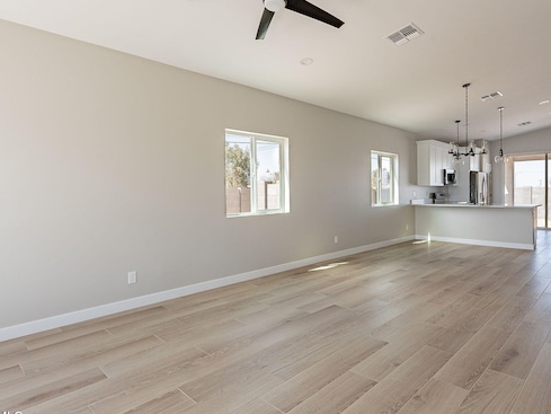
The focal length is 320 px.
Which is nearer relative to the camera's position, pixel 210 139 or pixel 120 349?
pixel 120 349

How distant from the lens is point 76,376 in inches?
93.8

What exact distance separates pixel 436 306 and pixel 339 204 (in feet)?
9.59

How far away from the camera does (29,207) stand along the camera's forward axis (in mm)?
3126

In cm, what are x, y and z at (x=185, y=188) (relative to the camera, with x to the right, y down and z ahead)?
(-108, -23, 403)

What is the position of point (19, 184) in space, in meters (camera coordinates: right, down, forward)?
(-2.27, -0.21, 3.08)

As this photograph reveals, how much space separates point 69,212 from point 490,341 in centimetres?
397

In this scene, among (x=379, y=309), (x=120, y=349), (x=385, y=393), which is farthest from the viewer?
(x=379, y=309)

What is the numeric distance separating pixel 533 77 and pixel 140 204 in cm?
610

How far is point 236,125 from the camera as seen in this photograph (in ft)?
14.6

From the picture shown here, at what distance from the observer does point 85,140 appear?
11.0 feet

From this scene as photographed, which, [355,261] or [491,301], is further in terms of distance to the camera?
[355,261]

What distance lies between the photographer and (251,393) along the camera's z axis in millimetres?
2066

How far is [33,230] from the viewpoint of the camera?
3146 mm

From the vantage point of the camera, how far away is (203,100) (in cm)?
414

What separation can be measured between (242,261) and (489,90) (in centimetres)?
502

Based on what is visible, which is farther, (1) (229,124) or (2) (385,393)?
(1) (229,124)

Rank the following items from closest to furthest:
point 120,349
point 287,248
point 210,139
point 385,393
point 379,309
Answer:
point 385,393 < point 120,349 < point 379,309 < point 210,139 < point 287,248

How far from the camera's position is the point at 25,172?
3.09 meters

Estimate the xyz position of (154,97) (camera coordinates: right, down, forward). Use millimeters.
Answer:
(-1355, -1247, 3747)

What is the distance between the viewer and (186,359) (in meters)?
2.54

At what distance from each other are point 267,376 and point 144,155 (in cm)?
266

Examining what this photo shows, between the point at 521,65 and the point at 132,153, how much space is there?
534cm
